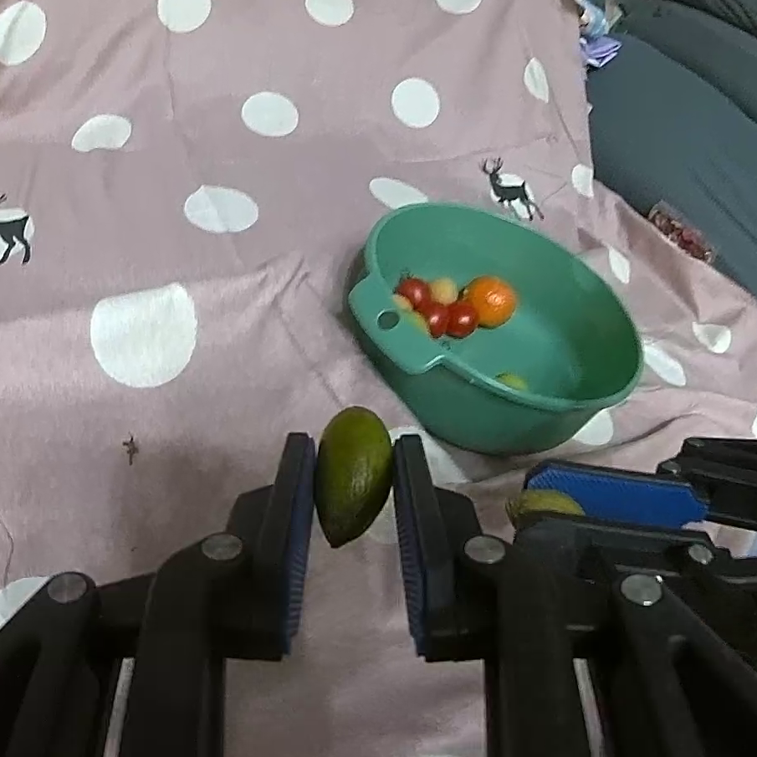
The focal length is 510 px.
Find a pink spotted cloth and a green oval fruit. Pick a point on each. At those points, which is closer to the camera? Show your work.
Pink spotted cloth: pixel (192, 135), depth: about 50.4 cm
Green oval fruit: pixel (355, 463), depth: about 11.1 cm
Compare the depths: 11.1 < 50.4
Closer: green oval fruit
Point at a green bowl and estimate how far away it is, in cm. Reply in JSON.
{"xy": [569, 339], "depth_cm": 40.0}
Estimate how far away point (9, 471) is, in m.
0.211
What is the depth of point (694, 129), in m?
0.717
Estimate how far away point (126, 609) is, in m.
0.067
